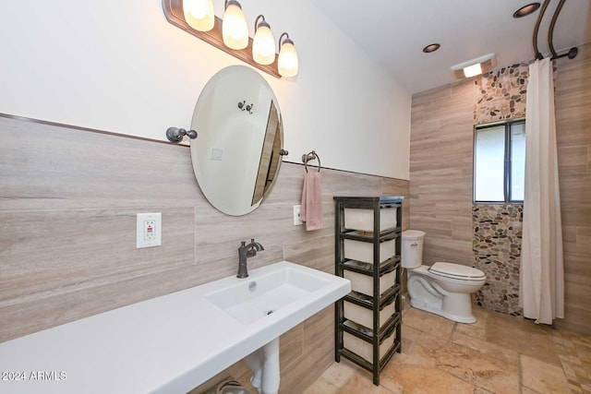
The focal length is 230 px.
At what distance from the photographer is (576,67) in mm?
1982

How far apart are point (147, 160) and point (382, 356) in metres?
1.83

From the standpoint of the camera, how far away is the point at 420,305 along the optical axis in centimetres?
242

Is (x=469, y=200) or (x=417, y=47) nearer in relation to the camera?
(x=417, y=47)

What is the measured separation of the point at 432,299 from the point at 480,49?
235cm

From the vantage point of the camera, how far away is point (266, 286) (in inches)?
45.1

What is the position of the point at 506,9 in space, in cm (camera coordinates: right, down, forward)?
(143, -127, 157)

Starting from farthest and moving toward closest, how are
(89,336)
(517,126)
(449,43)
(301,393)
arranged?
(517,126)
(449,43)
(301,393)
(89,336)

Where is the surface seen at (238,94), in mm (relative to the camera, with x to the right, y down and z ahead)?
(-282, -508, 1150)

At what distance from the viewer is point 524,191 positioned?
2098mm

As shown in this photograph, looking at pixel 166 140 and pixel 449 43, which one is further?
pixel 449 43

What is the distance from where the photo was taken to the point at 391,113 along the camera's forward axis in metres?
2.47

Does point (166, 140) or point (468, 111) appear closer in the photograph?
point (166, 140)

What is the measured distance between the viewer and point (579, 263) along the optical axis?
1.97 meters

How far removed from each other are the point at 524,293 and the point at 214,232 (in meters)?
2.66

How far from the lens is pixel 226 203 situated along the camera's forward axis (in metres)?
1.10

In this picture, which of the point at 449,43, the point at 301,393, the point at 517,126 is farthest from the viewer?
the point at 517,126

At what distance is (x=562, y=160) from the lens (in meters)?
2.03

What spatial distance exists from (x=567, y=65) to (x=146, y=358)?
136 inches

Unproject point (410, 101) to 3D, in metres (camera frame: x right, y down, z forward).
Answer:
(1.42, -1.17, 2.86)

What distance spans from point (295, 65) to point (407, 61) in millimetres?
1473

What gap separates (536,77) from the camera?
2014 millimetres

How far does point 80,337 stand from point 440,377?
196 centimetres
